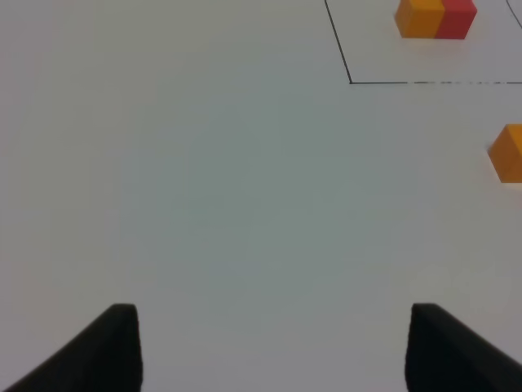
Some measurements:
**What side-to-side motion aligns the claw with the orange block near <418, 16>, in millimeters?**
right by 146mm

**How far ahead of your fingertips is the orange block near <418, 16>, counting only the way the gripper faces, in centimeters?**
around 40.9cm

